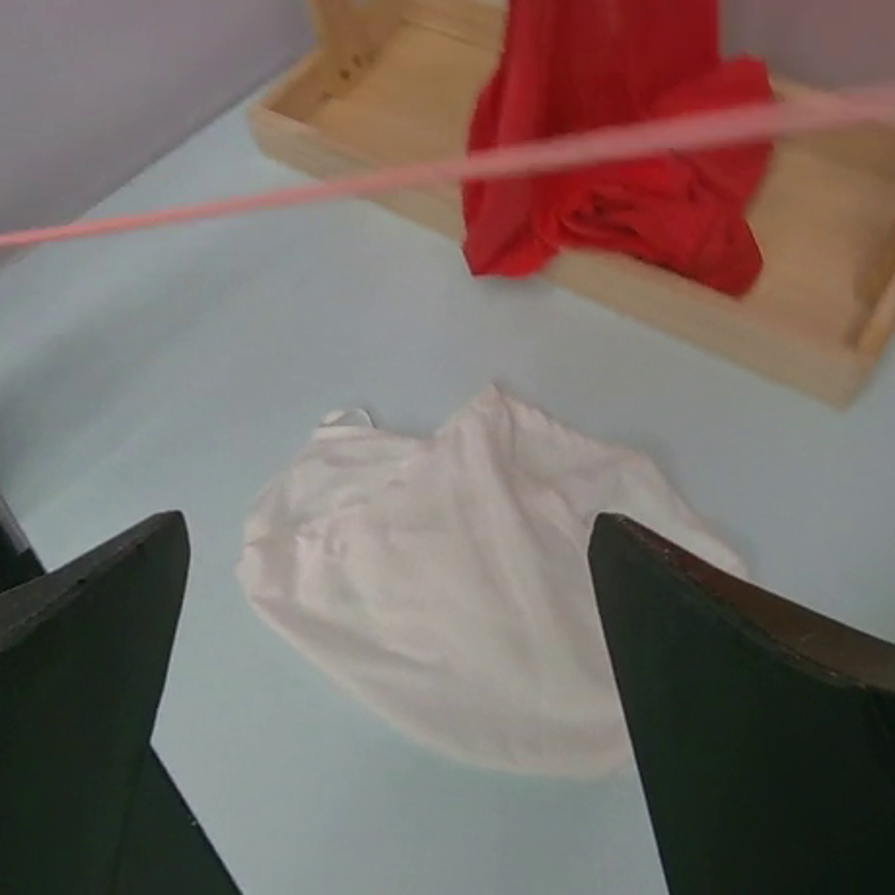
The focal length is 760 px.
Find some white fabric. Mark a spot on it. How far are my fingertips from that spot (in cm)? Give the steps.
Where the fingertips would meet: pixel (387, 519), depth ≈ 14.9 cm
White fabric: pixel (421, 565), depth ≈ 51.9 cm
Ahead = object depth - fingertip depth = 51.9 - 14.9 = 37.0 cm
Right of the fingertips ≈ 2.0 cm
Down from the fingertips ≈ 7.3 cm
Straight-line distance = √(ahead² + right² + down²) = √(37.0² + 2.0² + 7.3²) = 37.8 cm
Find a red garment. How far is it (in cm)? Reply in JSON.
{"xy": [611, 39], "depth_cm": 50.7}
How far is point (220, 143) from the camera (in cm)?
78.0
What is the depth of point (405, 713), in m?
0.484
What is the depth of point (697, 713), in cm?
9.7
